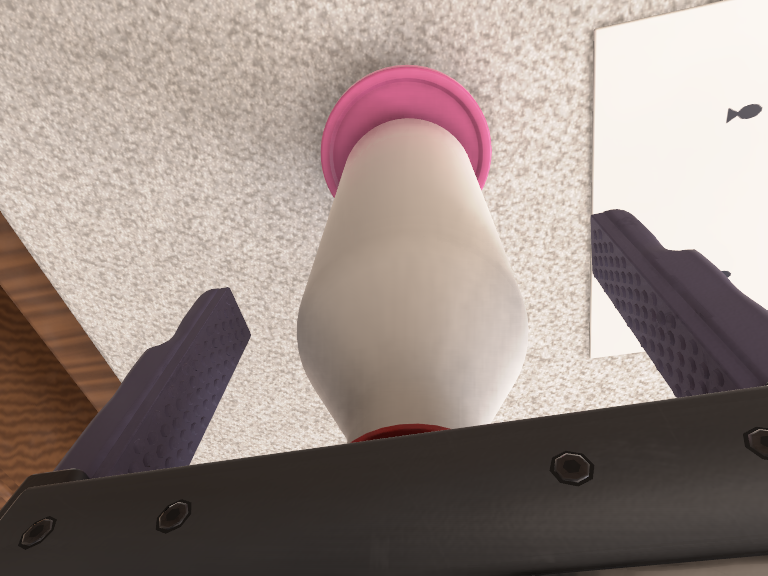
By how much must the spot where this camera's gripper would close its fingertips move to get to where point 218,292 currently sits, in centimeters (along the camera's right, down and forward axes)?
(-5.9, 0.4, 0.1)

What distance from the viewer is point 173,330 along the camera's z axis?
42.8 cm

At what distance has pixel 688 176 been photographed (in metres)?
0.34

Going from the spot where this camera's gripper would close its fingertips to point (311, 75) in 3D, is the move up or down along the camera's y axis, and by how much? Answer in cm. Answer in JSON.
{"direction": "up", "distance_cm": 13.4}

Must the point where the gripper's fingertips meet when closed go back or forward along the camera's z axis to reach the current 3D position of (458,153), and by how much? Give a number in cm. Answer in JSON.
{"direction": "forward", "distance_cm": 7.4}

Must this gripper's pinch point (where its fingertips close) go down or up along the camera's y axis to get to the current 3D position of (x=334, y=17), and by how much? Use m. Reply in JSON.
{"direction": "up", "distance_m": 0.161}

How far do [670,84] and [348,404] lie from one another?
0.31m

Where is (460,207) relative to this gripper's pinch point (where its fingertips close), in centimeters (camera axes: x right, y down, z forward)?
(1.8, -2.4, 0.7)

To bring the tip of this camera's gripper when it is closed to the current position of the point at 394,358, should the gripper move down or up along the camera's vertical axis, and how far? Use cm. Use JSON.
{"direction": "down", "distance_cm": 1.9}

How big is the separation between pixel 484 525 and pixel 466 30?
0.31m

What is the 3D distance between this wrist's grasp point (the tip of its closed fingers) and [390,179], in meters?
0.04

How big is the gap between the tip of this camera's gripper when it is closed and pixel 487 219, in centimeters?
4.1

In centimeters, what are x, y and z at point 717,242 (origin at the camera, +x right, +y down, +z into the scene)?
(24.7, -3.4, 36.2)

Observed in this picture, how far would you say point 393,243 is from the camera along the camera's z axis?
132 millimetres

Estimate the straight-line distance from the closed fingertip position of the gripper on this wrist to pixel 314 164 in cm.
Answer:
21.7

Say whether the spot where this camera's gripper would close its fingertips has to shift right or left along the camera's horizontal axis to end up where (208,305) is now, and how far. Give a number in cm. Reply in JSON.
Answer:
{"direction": "left", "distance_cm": 6.0}

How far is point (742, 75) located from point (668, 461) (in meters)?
0.35

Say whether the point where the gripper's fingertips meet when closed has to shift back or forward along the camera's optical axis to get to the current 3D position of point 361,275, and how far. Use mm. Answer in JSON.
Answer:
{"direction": "back", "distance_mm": 24}

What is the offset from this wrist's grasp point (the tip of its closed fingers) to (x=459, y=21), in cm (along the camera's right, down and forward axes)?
(3.9, -15.8, 14.2)

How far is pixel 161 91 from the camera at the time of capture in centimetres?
32.2
